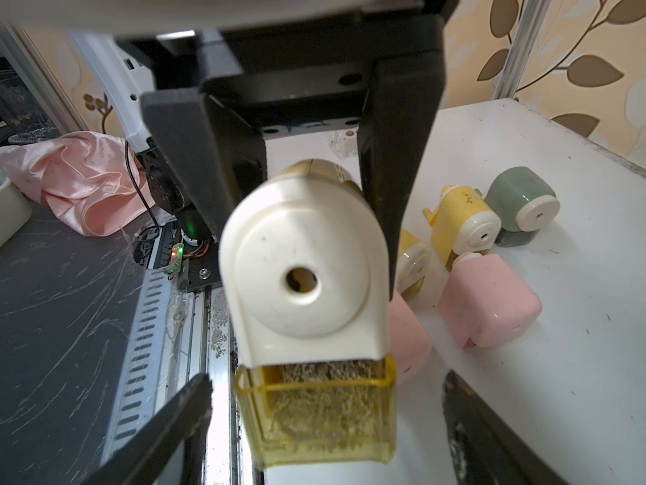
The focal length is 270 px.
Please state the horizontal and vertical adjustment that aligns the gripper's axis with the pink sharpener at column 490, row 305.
5.5 in right / 2.6 in down
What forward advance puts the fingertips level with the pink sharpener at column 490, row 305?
approximately 4.9 in
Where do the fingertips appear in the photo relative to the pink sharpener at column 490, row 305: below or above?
below
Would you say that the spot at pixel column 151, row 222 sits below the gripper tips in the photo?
no
